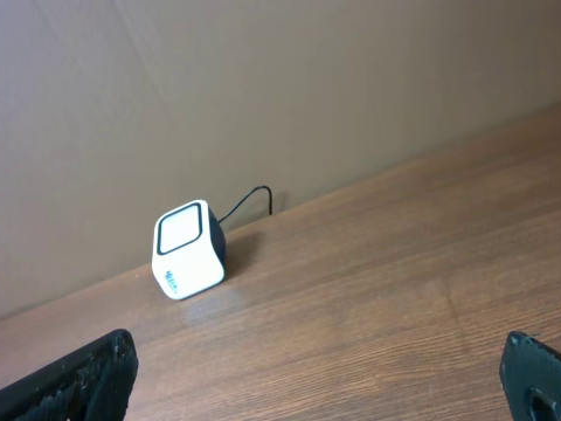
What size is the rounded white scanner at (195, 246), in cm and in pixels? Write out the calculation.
Actual size ≈ 10.3 cm
Endpoints: (152, 264), (223, 235)
Size in the image = √((223 − 152)² + (264 − 235)²) = 77 px
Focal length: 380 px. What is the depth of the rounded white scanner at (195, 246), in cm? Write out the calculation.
Depth = focal length × actual size / size in the image = 380 × 10.3 / 77 = 50.8 cm
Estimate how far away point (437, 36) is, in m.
0.549
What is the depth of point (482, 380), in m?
0.260
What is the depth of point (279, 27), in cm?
54.1
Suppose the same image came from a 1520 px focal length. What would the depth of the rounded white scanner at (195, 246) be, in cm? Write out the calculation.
Depth = focal length × actual size / size in the image = 1520 × 10.3 / 77 = 203.3 cm
